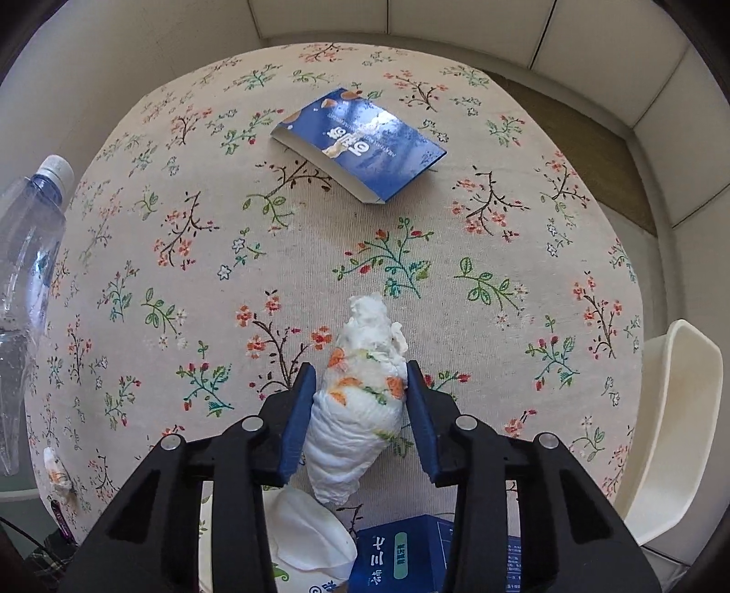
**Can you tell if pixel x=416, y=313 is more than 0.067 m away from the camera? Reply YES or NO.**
YES

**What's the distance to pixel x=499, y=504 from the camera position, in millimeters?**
46 mm

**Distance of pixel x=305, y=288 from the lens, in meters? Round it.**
0.15 m

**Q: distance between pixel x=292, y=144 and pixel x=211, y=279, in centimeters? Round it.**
10 cm

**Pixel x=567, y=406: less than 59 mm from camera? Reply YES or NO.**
NO

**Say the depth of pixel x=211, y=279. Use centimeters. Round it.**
15 cm

